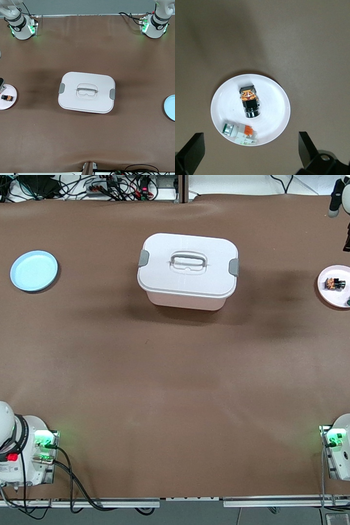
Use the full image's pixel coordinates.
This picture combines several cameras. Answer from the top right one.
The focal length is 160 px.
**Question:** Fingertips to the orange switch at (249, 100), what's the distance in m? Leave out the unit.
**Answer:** 0.185

